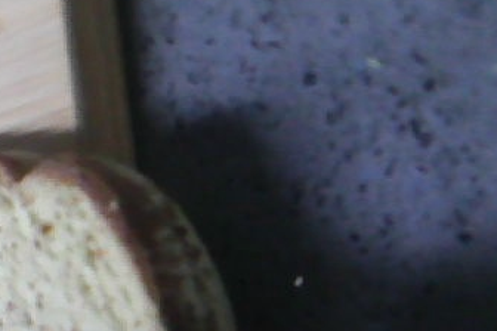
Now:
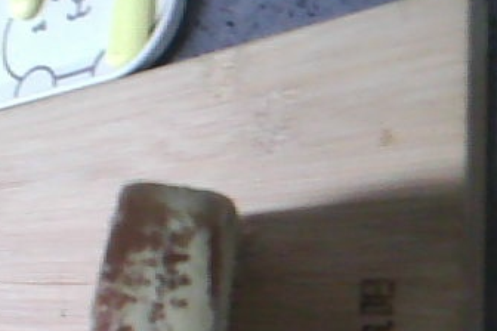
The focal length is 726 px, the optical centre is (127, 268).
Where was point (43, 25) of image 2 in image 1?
out of view
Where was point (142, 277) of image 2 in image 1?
moved
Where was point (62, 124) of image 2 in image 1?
out of view
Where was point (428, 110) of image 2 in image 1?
out of view
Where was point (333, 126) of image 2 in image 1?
out of view
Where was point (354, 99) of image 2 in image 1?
out of view
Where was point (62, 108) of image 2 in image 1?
out of view
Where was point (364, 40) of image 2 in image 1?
out of view
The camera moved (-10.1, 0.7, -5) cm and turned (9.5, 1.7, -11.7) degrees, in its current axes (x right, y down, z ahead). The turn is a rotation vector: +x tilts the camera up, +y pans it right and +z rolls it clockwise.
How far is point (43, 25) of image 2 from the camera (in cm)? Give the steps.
In image 1: out of view, so can't triangulate
Depth by eye: about 36.3 cm
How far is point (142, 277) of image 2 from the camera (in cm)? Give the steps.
In image 1: it moved, so can't triangulate
Depth by eye: about 10.3 cm
